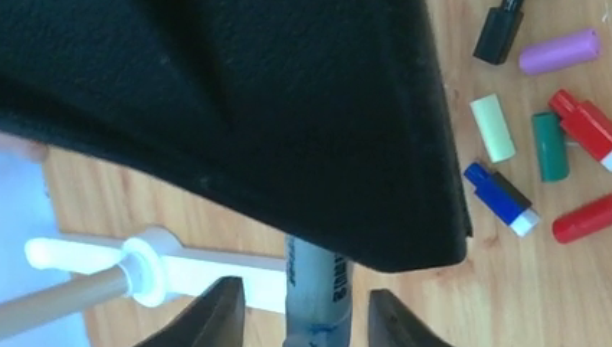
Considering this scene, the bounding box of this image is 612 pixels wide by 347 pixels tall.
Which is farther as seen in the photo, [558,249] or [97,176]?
[97,176]

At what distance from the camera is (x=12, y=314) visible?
393 mm

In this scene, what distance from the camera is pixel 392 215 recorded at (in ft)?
0.255

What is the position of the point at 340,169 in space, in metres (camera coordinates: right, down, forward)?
(0.004, 0.000, 0.073)

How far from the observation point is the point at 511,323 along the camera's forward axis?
31.6cm

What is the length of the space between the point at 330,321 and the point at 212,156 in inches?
1.65

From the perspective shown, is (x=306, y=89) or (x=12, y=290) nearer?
(x=306, y=89)

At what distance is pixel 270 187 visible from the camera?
0.075 m

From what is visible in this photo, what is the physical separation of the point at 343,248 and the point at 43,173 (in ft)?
1.875

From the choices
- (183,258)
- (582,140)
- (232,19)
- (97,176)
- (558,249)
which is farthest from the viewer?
(97,176)

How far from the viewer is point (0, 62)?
64 millimetres

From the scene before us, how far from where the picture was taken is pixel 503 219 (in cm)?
29.2

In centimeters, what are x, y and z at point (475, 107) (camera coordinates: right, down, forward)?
(7.9, -3.0, 29.0)

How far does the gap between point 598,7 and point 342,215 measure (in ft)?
0.734

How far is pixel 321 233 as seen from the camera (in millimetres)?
80

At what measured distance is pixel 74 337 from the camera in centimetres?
64.4

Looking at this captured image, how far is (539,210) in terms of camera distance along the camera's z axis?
0.292 metres

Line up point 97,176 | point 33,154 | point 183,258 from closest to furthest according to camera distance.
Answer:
1. point 183,258
2. point 97,176
3. point 33,154

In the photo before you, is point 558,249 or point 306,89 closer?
point 306,89

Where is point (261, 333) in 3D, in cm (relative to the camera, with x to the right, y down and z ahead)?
(-3.2, 11.7, 44.6)

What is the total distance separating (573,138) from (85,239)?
0.430 metres

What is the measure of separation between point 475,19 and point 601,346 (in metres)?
0.164
